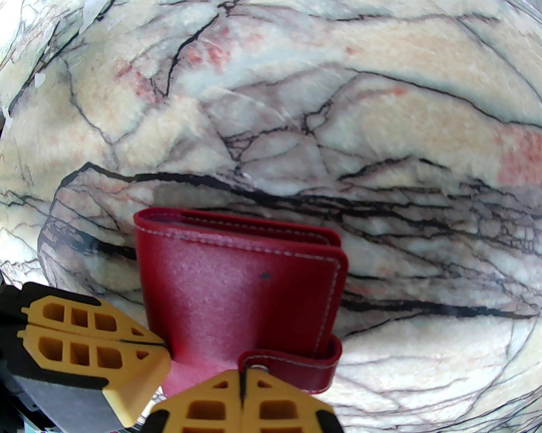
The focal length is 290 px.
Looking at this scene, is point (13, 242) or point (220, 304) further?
point (13, 242)

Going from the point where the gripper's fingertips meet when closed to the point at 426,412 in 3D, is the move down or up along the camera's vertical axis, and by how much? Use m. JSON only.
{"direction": "down", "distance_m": 0.054}

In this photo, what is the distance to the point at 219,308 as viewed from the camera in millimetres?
93

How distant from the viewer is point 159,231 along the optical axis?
0.092 metres

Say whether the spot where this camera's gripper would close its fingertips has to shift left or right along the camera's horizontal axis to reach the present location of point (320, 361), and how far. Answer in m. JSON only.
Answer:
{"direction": "right", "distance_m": 0.024}

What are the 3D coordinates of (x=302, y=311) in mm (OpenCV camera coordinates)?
(18, 29, 85)

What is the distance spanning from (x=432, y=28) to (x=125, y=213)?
0.143 m

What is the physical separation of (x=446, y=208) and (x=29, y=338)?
152 millimetres

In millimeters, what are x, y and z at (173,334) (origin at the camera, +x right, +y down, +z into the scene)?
(-29, 47, 106)

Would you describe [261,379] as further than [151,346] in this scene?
No

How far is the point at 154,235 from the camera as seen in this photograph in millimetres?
93

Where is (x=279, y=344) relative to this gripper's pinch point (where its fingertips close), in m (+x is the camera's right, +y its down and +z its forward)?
(0.010, -0.005, 0.001)

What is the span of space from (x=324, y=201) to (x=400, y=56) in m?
0.056

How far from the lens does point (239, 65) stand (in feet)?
0.282

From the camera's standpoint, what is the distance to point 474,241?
74mm

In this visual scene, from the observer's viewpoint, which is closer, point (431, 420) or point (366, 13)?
point (366, 13)

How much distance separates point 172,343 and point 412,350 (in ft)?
0.333

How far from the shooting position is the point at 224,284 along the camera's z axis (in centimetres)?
9.0

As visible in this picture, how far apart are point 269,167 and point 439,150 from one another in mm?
58

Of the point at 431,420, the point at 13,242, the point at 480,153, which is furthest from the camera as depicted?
the point at 13,242

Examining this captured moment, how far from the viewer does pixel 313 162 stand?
87 millimetres

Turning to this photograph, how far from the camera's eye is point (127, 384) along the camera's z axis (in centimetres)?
8.0

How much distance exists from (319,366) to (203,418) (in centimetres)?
4.3

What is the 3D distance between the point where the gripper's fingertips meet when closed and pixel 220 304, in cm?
2.3

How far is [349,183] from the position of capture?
0.085 m

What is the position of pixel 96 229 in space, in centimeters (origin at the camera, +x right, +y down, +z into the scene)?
(-7.4, 0.6, 12.8)

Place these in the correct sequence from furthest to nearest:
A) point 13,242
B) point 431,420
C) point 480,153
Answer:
point 13,242 → point 431,420 → point 480,153
